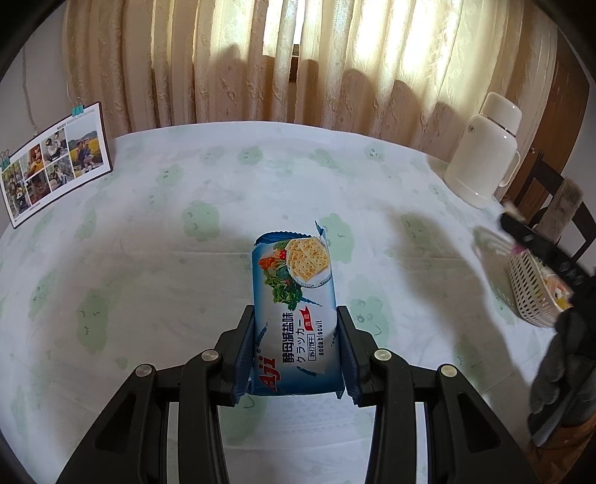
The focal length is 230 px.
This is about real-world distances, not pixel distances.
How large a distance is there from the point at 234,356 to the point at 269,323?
27 millimetres

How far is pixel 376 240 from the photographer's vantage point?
0.26 meters

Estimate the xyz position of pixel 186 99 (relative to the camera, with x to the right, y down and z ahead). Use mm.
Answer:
(-395, -551, 617)

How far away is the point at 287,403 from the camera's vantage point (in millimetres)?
137

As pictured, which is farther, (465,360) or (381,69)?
(381,69)

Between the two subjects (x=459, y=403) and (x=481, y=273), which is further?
(x=481, y=273)

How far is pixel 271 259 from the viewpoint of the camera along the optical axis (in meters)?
0.11

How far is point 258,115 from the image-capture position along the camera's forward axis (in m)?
0.72

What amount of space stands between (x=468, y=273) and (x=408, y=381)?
0.26m

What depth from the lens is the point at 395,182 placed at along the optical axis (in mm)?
354

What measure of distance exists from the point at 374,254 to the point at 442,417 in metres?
0.20

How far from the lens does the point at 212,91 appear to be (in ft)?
2.12

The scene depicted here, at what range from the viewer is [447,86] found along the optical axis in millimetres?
632

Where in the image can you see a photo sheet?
(56,164)

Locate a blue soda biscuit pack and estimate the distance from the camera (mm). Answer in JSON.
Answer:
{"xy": [294, 283], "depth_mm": 107}

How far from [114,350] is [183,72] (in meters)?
0.85

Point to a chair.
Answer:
(558, 209)

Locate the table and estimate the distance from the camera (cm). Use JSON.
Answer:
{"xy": [186, 261], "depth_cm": 20.5}

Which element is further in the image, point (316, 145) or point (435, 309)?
point (316, 145)

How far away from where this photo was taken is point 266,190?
29.1cm

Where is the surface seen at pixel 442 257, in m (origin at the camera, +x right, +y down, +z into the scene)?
(0.189, 0.006, 0.254)
